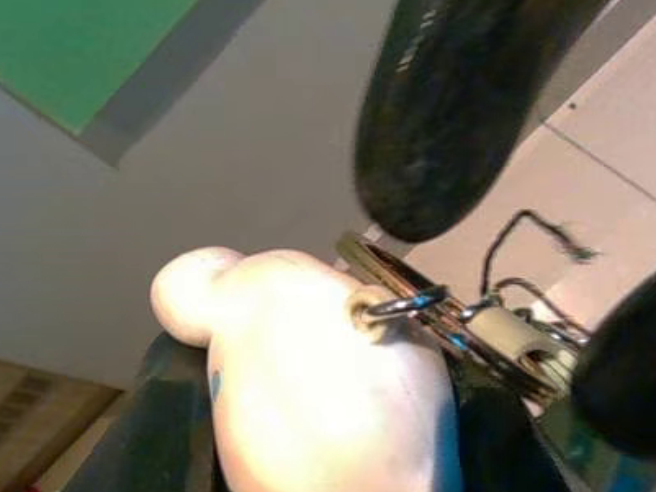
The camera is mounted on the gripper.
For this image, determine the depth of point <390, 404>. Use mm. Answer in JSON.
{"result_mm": 63}
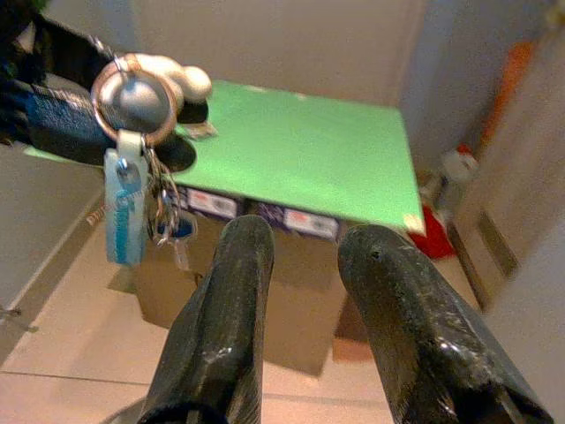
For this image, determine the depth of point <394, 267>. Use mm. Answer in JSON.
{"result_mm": 72}
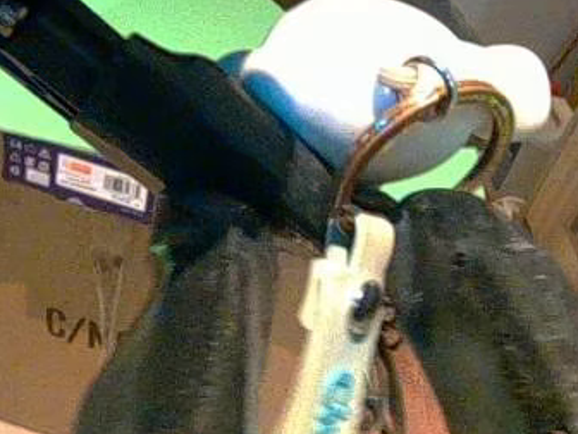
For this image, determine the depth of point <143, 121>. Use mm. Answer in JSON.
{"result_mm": 99}
